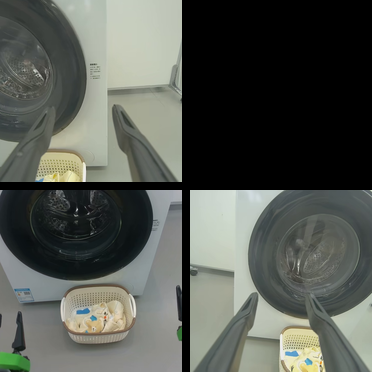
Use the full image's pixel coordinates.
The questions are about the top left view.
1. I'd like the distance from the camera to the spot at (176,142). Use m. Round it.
0.75
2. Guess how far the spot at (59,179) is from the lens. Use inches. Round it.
21
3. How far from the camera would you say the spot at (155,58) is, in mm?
1092
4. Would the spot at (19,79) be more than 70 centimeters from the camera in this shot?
nope
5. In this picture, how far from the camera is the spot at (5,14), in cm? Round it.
33
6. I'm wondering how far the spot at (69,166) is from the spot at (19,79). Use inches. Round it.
15
